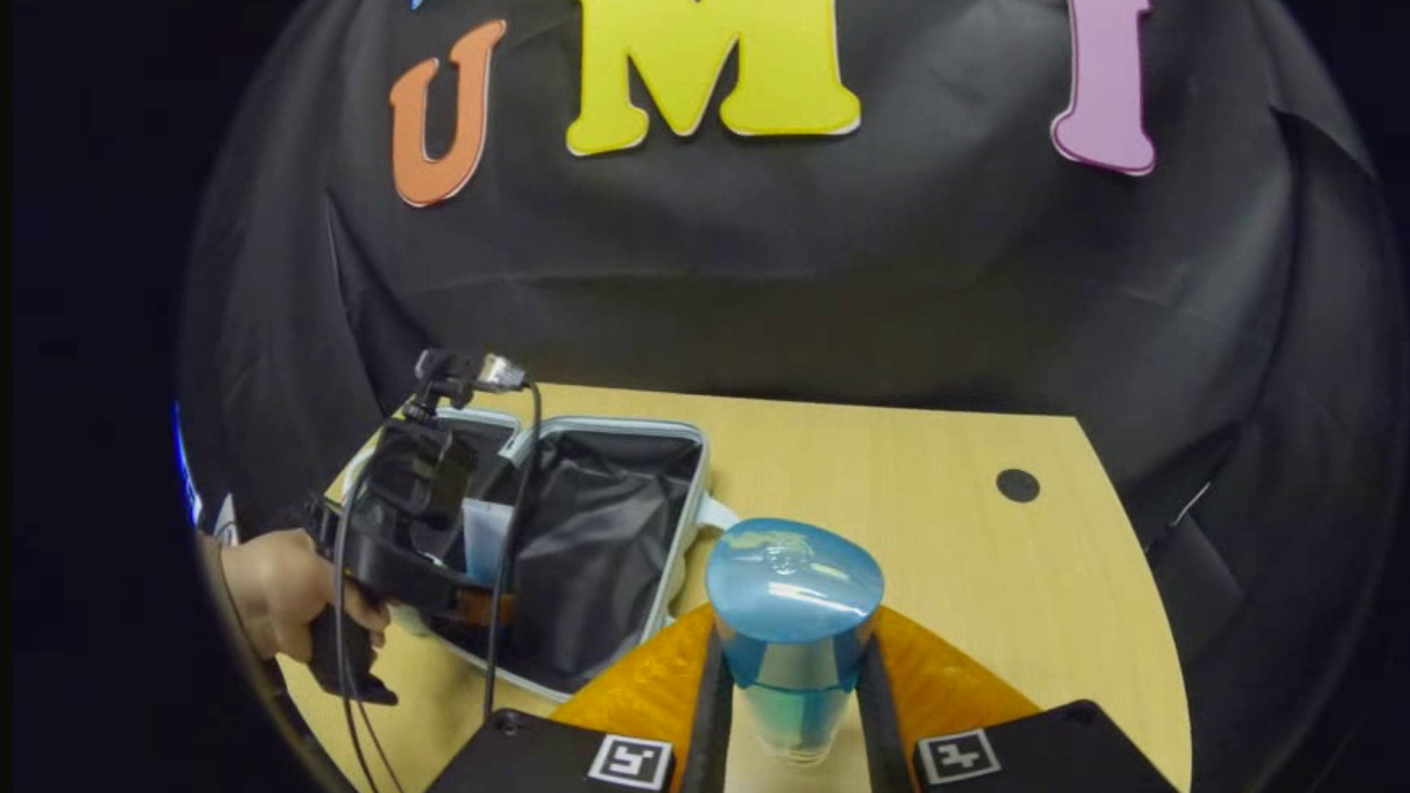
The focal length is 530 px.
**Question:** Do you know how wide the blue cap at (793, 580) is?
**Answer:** 3.4 centimeters

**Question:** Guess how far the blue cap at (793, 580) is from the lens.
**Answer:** 10.7 centimeters

